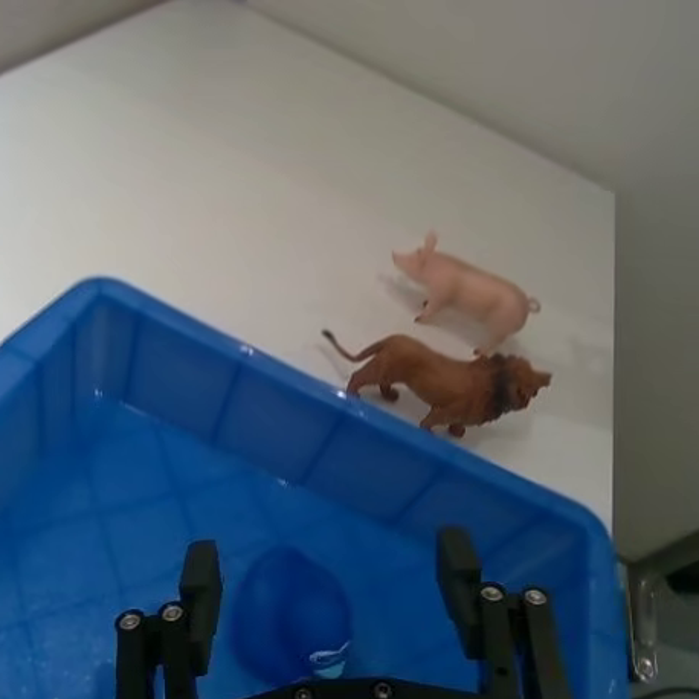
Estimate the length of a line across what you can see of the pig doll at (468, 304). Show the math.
True span ≈ 9.0 cm
Edge pixels: (392, 256), (513, 333)
Apparent span = √((513 - 392)² + (333 - 256)²) = 143 px
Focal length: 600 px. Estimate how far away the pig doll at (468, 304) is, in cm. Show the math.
Distance = focal length × true span / apparent span = 600 × 9.0 / 143 = 37.8 cm
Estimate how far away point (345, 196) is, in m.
0.473
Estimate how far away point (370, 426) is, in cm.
24.0
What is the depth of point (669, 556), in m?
0.888
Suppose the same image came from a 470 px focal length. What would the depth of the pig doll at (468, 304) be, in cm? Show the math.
Distance = focal length × true span / apparent span = 470 × 9.0 / 143 = 29.6 cm
